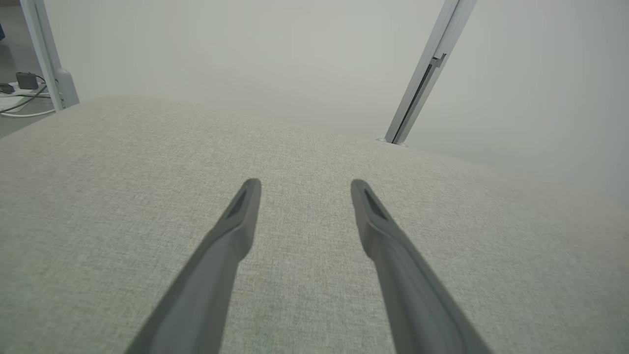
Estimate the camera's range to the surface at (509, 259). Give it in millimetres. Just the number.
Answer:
234
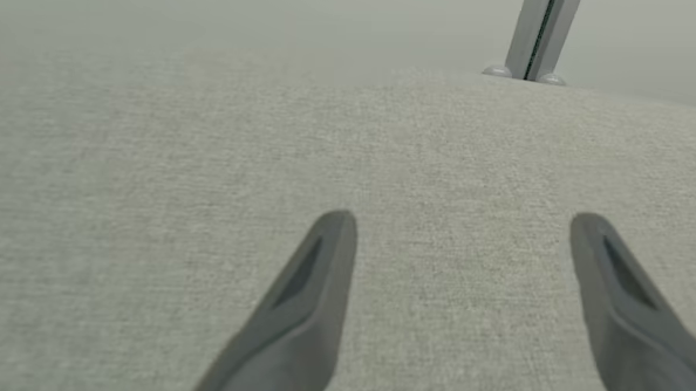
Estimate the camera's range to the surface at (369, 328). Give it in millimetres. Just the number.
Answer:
180
